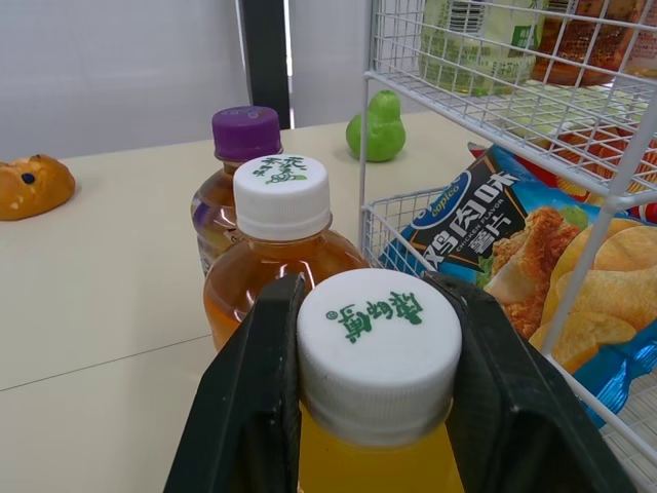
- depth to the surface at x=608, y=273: 18.3 cm
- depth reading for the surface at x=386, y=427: 6.8 cm
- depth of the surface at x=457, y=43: 19.7 cm
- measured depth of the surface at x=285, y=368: 6.4 cm
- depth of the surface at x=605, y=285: 18.3 cm
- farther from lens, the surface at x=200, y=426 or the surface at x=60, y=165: the surface at x=60, y=165
